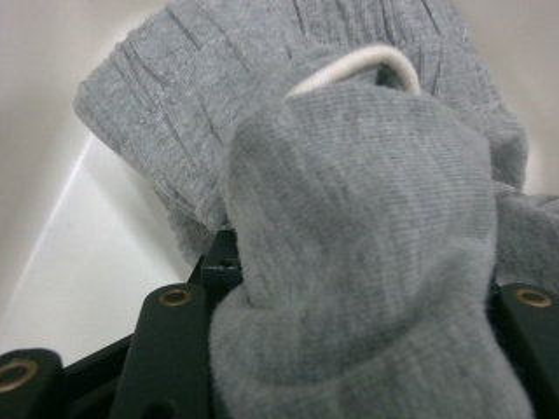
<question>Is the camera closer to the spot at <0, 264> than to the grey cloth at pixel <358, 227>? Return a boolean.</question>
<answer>False</answer>
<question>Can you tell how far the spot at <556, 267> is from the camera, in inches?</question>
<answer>3.6 in</answer>
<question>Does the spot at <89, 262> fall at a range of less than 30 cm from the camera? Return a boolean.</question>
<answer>True</answer>
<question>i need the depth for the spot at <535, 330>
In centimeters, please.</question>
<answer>6.2 cm</answer>
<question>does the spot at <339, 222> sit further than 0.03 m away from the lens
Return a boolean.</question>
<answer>True</answer>
